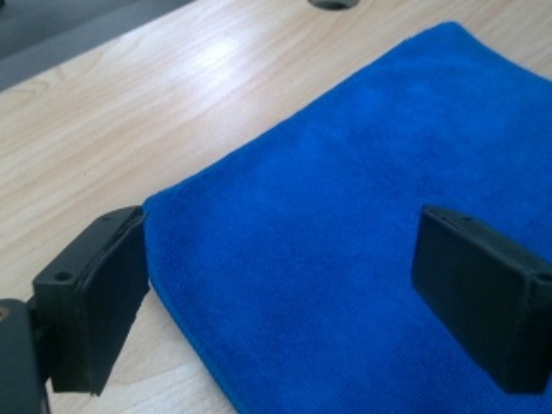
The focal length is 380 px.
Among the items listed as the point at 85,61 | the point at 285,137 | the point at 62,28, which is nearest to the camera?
the point at 285,137

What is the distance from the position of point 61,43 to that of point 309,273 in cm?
146.9

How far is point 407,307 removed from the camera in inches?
7.36

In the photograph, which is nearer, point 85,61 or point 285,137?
point 285,137

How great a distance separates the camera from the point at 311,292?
0.189 m

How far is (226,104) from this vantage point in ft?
0.869

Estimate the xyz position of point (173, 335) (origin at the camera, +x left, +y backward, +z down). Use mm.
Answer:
(49, -174, 61)

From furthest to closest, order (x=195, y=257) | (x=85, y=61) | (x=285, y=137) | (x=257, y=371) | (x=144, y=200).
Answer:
(x=85, y=61), (x=285, y=137), (x=144, y=200), (x=195, y=257), (x=257, y=371)

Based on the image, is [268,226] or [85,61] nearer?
[268,226]

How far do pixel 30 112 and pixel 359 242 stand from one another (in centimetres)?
24.4

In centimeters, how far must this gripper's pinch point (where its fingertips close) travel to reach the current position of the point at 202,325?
8.4

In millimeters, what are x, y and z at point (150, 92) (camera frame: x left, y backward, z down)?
(93, -270, -85)

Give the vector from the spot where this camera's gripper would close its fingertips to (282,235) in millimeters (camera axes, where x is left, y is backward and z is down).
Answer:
(-4, -92, 8)

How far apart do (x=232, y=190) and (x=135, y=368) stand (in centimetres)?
10.6

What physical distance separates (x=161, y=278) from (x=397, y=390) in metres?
0.117

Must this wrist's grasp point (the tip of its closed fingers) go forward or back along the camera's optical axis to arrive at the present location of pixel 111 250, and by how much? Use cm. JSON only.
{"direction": "back", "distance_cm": 3.9}

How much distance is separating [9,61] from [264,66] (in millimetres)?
1357

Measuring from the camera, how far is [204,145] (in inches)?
9.53

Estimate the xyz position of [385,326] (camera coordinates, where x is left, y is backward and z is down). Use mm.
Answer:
(-51, -181, 56)

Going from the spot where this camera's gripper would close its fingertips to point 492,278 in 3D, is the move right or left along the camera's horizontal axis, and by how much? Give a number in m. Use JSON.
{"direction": "right", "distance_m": 0.044}

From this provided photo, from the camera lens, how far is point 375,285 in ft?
0.633

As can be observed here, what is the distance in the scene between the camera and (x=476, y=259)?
0.270ft

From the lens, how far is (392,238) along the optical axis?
8.20 inches

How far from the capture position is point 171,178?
22.6 cm

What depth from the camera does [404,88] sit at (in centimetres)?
27.7

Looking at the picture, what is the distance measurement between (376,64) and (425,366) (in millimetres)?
214

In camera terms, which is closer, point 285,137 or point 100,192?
point 100,192
